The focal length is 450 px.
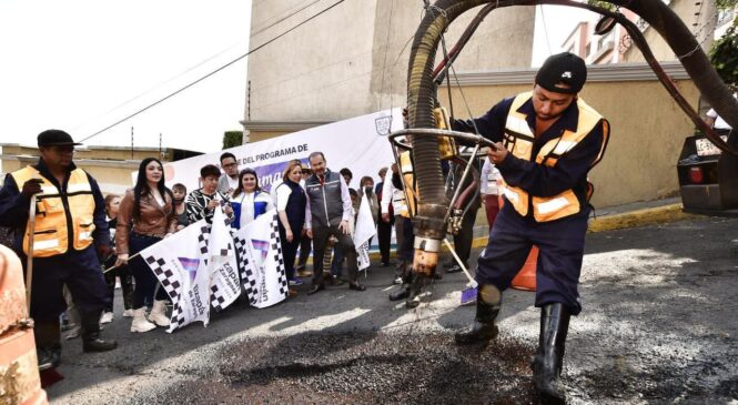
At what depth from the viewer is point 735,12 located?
9.48 m

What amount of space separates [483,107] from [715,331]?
6.56 meters

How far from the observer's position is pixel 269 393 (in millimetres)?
2875

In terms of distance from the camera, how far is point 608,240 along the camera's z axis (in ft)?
22.7

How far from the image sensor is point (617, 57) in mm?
22031

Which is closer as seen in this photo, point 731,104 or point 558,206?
point 558,206

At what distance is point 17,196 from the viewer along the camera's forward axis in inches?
143

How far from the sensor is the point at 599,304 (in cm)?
400

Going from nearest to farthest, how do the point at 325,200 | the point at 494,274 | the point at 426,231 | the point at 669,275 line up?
the point at 426,231 < the point at 494,274 < the point at 669,275 < the point at 325,200

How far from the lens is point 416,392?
267 cm

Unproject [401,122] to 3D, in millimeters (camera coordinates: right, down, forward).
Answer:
(611, -1517, 8594)

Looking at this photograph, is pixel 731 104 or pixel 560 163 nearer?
pixel 560 163

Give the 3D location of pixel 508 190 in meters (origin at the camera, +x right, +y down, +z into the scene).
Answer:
(0.91, -0.08, 2.96)

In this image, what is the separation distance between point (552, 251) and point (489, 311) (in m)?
0.63

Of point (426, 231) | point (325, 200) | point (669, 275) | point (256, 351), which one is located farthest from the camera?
point (325, 200)

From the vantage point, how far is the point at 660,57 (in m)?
13.3

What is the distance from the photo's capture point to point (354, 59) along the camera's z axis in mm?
14703

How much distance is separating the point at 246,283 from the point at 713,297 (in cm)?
471

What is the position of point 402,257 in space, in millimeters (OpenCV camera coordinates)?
(421, 701, 5719)

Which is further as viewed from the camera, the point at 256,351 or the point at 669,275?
the point at 669,275

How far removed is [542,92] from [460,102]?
22.2 ft

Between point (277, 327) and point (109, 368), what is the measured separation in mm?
1424

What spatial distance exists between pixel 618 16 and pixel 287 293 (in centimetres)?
487
